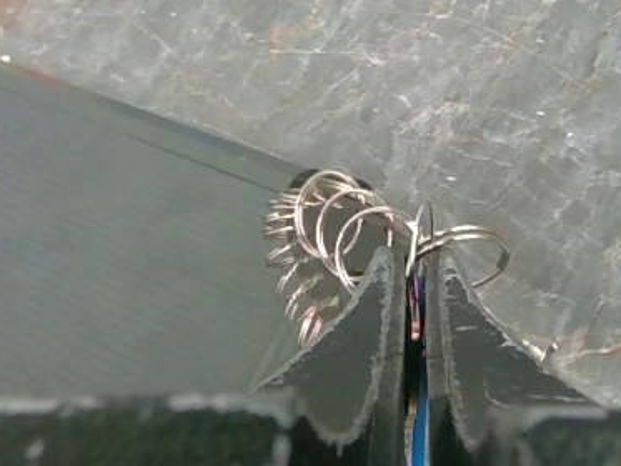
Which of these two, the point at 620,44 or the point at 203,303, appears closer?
the point at 203,303

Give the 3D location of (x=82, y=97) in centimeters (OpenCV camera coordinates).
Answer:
(-12.5, -7.7, 42.2)

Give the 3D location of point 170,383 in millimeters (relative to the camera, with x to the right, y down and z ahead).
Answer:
(-59, 65, 333)

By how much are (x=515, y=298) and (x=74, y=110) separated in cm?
26.8

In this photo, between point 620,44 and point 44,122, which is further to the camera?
point 620,44

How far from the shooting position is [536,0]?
47.6 centimetres

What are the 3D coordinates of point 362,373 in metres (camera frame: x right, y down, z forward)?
(0.006, 0.017, 0.087)

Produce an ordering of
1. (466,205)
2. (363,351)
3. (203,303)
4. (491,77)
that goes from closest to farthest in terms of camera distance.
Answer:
(363,351) < (203,303) < (466,205) < (491,77)

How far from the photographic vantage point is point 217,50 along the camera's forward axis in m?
0.536

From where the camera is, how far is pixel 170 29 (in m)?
0.555

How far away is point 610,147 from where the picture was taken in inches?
16.57

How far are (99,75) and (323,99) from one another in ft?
0.582

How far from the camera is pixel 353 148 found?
47.2cm

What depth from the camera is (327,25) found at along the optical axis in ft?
1.695

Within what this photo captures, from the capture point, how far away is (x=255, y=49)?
52.6 centimetres

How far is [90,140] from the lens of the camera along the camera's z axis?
15.91 inches

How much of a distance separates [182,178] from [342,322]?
283mm

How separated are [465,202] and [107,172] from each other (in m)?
0.204

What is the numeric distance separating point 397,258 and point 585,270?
0.296 m

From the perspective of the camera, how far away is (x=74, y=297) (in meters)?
0.364

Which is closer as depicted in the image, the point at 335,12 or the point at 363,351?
the point at 363,351

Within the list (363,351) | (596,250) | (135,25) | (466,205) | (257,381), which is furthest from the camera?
(135,25)

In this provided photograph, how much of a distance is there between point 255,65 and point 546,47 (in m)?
0.206
